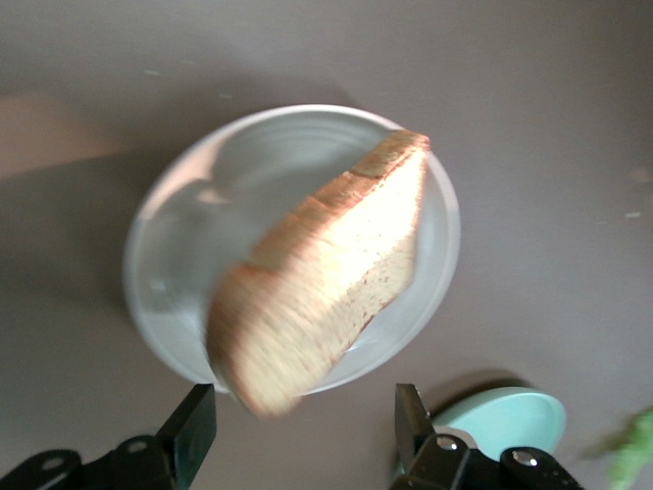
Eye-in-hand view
Q1. What distance lies between the slice located at (289, 310) and the tips of the gripper?
A1. Approximately 0.04 m

